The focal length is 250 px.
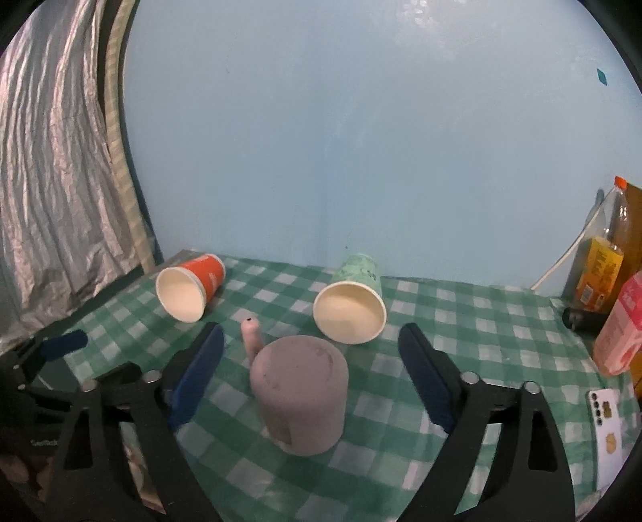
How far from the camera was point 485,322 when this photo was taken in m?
0.30

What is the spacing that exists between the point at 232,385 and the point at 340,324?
15.4 centimetres

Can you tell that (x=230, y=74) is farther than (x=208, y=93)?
No

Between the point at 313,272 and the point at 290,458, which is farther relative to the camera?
the point at 313,272

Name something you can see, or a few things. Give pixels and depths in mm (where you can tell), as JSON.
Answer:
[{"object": "pink bottle", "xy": [619, 329]}, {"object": "pink mug", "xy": [299, 401], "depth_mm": 133}, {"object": "orange paper cup", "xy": [192, 287]}, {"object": "green-and-white checked tablecloth", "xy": [461, 321], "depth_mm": 309}, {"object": "white phone", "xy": [607, 425]}, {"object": "green patterned paper cup", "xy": [353, 304], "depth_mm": 331}]

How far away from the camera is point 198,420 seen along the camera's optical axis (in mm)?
196

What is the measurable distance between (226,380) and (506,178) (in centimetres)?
47.9

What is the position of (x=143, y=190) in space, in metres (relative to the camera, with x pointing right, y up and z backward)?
(-0.470, 0.199, -0.557)

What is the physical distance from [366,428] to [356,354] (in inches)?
3.90

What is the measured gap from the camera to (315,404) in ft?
0.44

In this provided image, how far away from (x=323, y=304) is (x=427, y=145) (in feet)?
0.90

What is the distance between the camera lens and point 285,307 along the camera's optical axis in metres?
0.36

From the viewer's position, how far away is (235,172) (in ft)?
1.44

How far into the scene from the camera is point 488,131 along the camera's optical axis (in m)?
0.26

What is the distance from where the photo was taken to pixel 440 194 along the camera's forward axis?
0.34 metres

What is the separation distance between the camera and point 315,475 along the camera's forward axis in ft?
0.50

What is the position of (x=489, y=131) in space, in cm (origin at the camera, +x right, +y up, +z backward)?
(26.5, 19.4, -26.1)

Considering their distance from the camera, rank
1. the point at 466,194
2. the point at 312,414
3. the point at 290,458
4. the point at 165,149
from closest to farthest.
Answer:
the point at 312,414
the point at 290,458
the point at 466,194
the point at 165,149
